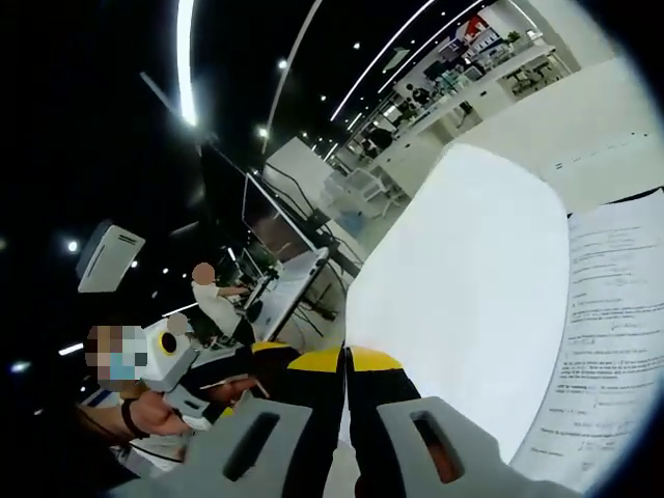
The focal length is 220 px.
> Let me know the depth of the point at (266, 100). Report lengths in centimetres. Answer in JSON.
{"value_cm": 280}
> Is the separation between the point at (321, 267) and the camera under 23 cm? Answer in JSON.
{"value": false}
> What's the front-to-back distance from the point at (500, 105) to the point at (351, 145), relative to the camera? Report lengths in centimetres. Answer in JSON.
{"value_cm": 323}
